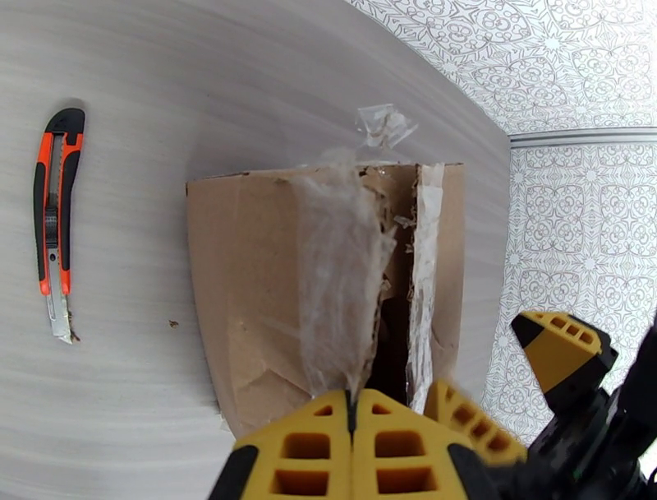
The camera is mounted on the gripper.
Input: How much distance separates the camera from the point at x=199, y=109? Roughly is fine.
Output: About 279 mm
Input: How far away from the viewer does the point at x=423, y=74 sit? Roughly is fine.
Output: About 511 mm
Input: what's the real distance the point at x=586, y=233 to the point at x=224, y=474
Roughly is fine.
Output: About 863 mm
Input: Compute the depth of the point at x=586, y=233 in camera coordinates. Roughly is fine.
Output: About 668 mm
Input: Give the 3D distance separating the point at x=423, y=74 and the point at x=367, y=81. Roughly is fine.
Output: About 146 mm
